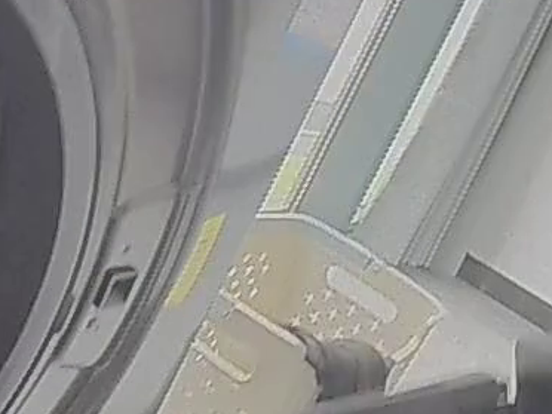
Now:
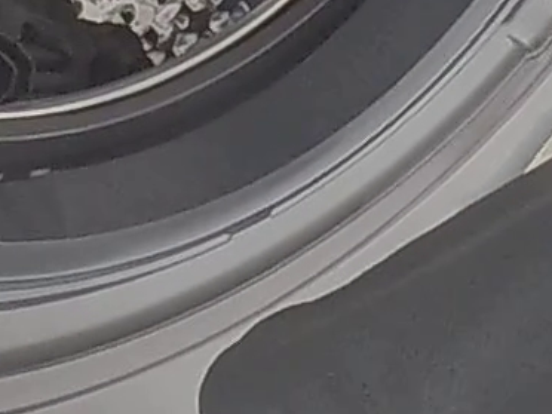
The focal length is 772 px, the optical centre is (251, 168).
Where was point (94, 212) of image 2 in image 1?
out of view
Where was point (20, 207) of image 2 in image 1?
out of view
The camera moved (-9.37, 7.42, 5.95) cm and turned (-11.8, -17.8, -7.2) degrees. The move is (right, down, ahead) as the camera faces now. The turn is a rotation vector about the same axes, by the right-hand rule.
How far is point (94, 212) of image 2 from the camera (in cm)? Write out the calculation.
In image 1: out of view, so can't triangulate
Estimated depth ≈ 28.9 cm
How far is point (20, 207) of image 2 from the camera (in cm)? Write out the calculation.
In image 1: out of view, so can't triangulate
Estimated depth ≈ 27.9 cm
